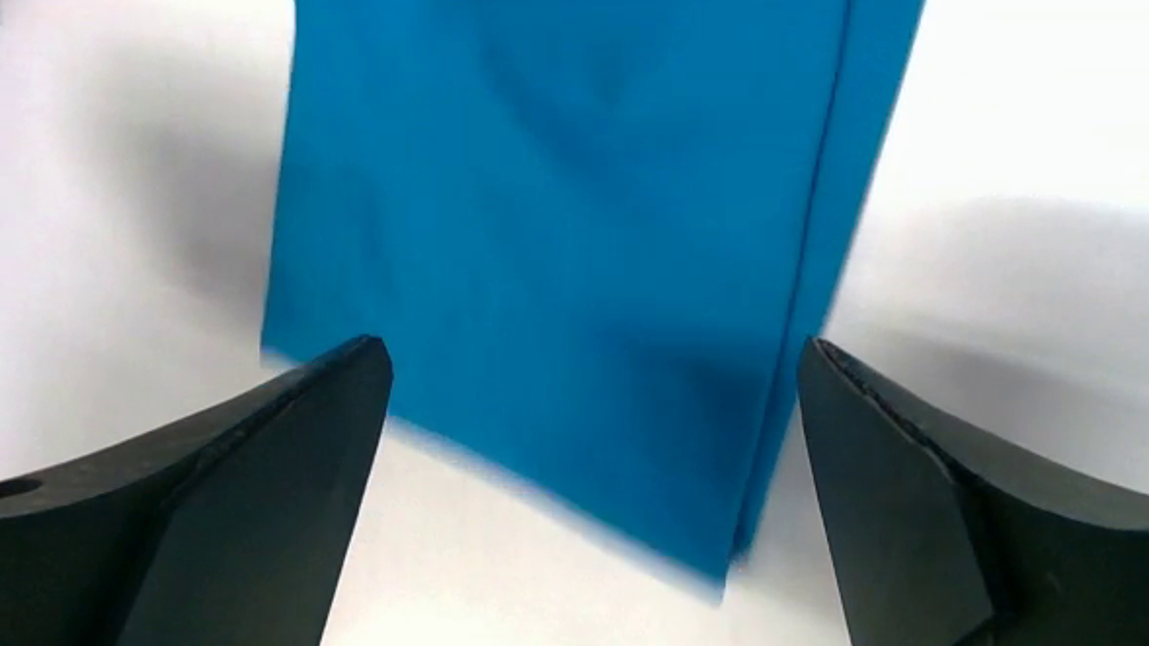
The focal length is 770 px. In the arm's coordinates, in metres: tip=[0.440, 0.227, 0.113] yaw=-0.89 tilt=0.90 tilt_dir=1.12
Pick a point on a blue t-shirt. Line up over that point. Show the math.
Blue t-shirt: at (586, 123)
Going straight down, the gripper lands at: (750, 300)
Offset right in the image: about -0.056 m
Offset up in the image: about 0.055 m
Image right, in the arm's axes = (cos(yaw), sin(yaw)) = (cos(-0.89), sin(-0.89)) = (0.629, -0.777)
Image up, in the arm's axes = (-sin(yaw), cos(yaw)) = (0.777, 0.629)
Move = offset right * image right + offset up * image up = -0.056 * (0.629, -0.777) + 0.055 * (0.777, 0.629) = (0.008, 0.078) m
New position = tip + move = (0.440, 0.227) + (0.008, 0.078) = (0.448, 0.305) m
Distance to move = sqrt(0.008^2 + 0.078^2) = 0.078 m
Lined up before moving (within 0.02 m)? 0.078 >= 0.02, so no
